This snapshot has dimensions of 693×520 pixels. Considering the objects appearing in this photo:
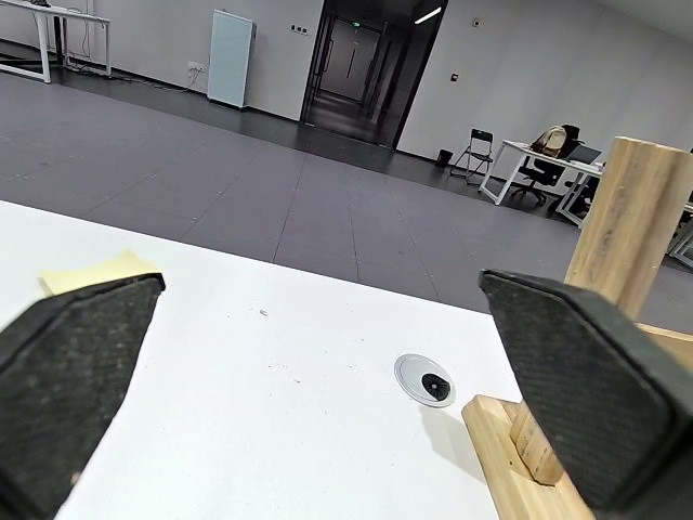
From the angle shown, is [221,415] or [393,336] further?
[393,336]

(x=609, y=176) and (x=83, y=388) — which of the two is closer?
(x=83, y=388)

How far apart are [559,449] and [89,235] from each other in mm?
448

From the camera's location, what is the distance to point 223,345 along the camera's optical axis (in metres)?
0.28

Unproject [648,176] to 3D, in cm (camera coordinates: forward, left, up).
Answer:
(16.2, -15.2, 4.8)

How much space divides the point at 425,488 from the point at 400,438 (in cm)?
3.6

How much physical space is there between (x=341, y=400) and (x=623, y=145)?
0.25 meters

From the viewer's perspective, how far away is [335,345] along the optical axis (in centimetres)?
32.2

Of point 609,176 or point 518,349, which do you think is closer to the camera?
point 518,349

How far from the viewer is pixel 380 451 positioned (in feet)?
0.79

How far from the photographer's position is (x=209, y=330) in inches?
11.52

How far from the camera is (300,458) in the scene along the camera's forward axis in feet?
0.73

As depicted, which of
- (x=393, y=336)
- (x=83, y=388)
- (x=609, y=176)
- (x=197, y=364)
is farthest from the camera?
(x=393, y=336)

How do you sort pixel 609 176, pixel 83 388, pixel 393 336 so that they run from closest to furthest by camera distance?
1. pixel 83 388
2. pixel 609 176
3. pixel 393 336

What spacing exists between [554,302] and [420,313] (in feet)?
1.17

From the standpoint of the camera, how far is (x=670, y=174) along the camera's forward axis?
15.7 centimetres

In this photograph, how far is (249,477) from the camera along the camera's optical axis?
0.20 metres

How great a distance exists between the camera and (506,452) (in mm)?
239

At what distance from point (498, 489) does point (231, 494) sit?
0.589ft

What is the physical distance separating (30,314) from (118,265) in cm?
30.3

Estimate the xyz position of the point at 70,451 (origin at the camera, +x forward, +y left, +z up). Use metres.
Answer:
(0.062, 0.051, -0.034)

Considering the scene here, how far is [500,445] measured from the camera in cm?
24.4

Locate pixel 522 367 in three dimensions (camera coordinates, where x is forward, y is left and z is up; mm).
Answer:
(79, -43, -23)
